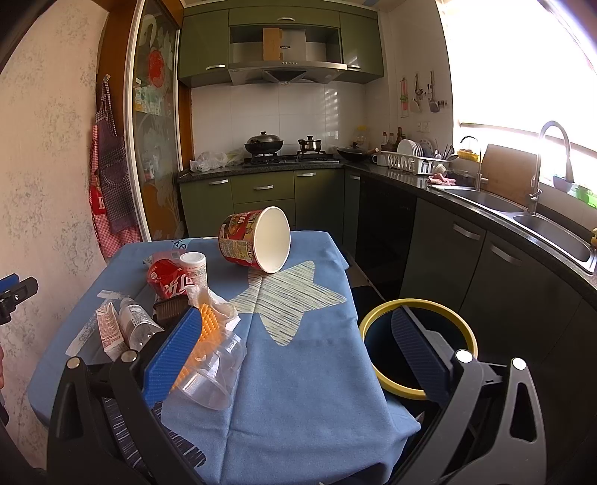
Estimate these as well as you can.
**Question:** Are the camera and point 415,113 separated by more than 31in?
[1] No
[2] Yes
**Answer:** [2]

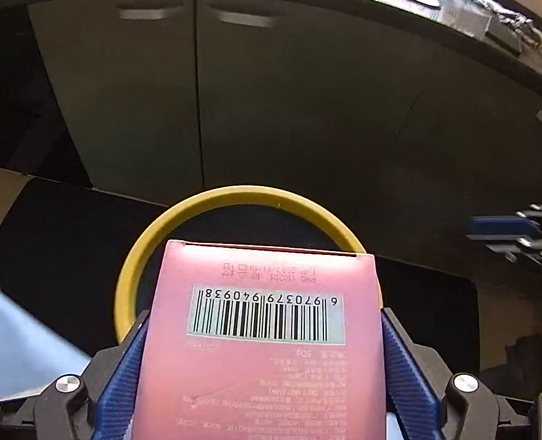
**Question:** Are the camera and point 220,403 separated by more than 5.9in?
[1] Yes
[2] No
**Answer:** [2]

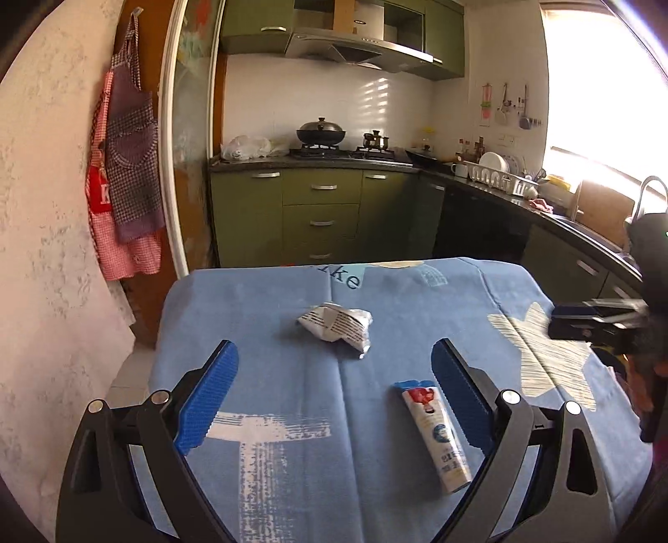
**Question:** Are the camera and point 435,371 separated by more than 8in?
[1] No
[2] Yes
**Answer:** [1]

